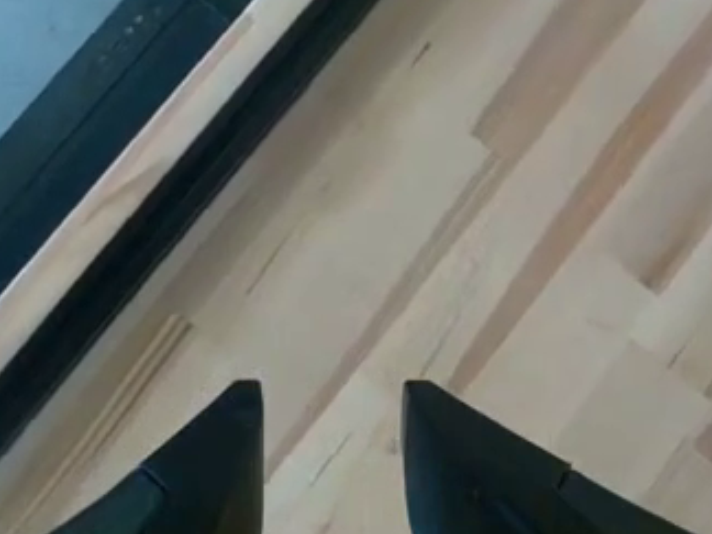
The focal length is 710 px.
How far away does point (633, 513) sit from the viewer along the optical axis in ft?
0.222

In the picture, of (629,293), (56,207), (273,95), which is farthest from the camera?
(56,207)

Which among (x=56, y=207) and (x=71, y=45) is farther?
(x=71, y=45)

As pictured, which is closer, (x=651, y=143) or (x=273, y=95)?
(x=273, y=95)

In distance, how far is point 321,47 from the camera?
323 millimetres

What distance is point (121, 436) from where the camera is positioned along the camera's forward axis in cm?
29.5

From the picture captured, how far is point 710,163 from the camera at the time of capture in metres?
0.351

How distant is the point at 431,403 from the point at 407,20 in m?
0.275

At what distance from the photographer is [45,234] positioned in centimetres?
62.6

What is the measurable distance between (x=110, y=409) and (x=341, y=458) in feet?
0.336

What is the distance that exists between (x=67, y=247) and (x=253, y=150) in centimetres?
9.2

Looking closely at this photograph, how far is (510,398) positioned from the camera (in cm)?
32.3

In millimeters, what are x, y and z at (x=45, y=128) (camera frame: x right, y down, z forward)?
(-290, -129, 639)

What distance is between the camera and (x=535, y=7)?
1.142 feet

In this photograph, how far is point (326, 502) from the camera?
305mm

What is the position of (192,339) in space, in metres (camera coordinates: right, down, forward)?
(-0.072, 0.032, 0.305)

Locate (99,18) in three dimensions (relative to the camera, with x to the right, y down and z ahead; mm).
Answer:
(-433, -419, 1170)

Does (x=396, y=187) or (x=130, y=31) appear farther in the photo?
(x=130, y=31)

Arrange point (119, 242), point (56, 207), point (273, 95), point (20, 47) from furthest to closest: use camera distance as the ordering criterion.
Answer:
1. point (20, 47)
2. point (56, 207)
3. point (273, 95)
4. point (119, 242)

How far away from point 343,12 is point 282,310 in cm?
13.7

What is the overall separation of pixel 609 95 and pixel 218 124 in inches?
7.17

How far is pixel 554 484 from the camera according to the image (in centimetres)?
7.2

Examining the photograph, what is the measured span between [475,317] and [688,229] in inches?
4.27
